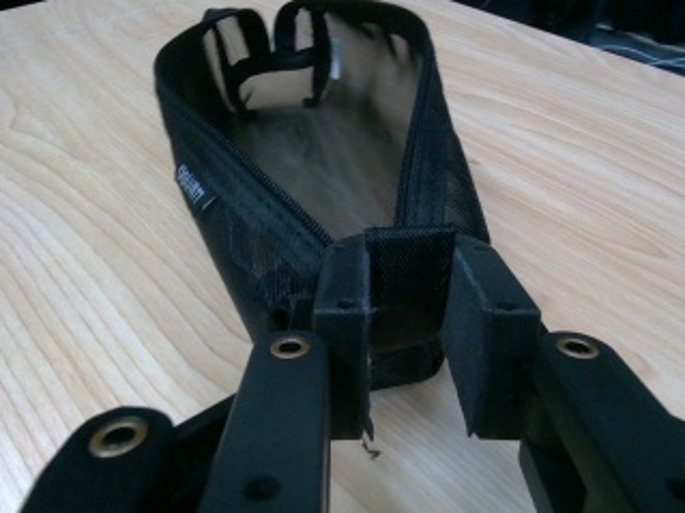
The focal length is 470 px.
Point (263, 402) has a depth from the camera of 6 cm.
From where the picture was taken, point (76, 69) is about 33 cm away.
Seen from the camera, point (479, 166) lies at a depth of 25 cm.
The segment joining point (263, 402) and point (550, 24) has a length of 175 cm.
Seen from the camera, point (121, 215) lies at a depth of 22 cm.
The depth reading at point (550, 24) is 148 cm.
